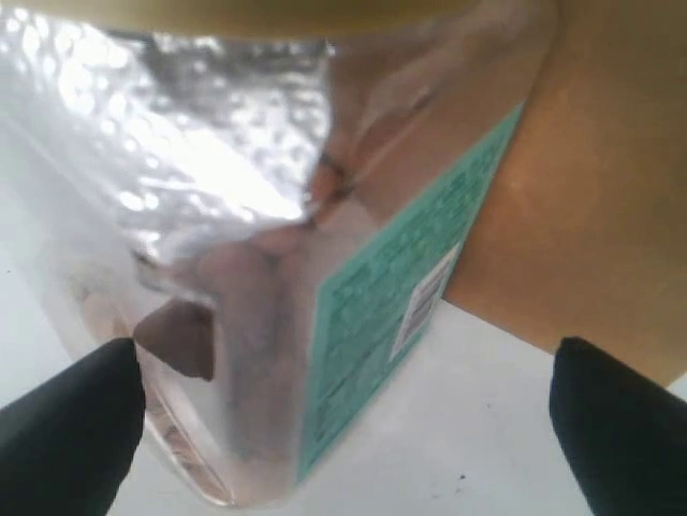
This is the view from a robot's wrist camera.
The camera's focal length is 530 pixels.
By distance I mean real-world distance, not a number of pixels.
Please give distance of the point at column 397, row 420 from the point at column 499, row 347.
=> ~4.9 centimetres
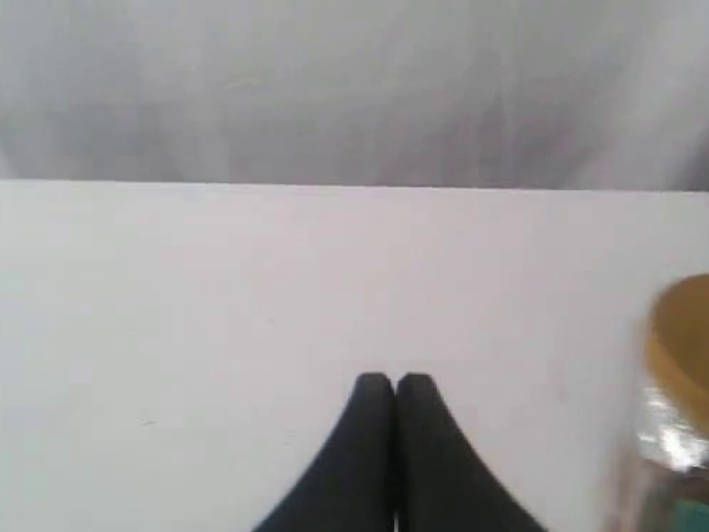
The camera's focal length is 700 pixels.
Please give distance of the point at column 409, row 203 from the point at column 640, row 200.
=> ~22.7 centimetres
